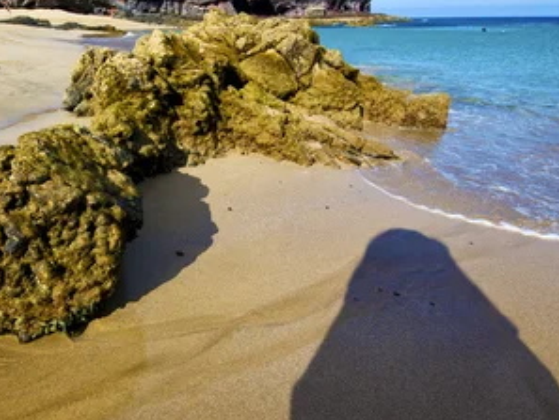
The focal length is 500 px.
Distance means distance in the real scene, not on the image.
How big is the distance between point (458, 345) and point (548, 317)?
0.80 m

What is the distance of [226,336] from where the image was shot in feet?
9.82

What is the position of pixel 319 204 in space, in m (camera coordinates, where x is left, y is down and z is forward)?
(-0.36, -0.06, 5.13)

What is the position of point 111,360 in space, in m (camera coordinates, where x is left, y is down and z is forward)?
(0.93, 0.82, 2.65)

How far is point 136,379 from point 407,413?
137cm

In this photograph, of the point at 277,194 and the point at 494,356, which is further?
the point at 277,194

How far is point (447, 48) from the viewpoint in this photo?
3580 cm

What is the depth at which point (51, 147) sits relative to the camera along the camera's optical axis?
128 inches

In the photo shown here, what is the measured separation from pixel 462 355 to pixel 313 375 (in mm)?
918

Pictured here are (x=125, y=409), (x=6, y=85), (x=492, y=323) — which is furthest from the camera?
(x=6, y=85)

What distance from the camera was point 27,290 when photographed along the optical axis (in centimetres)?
268

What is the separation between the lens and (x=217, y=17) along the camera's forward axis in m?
9.38

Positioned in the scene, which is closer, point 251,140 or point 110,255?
point 110,255

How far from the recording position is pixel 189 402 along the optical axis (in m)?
2.47

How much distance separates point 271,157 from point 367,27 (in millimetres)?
69408

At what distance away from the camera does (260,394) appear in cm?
258

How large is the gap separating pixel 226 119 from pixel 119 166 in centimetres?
290

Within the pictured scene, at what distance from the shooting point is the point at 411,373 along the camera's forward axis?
2857 mm

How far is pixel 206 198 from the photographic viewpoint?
16.1 feet

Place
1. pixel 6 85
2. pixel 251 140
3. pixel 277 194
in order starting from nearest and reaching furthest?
pixel 277 194, pixel 251 140, pixel 6 85

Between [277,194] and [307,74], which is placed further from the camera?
[307,74]

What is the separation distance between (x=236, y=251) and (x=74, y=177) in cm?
142

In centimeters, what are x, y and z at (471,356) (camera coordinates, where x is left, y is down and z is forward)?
(-107, 84, 306)
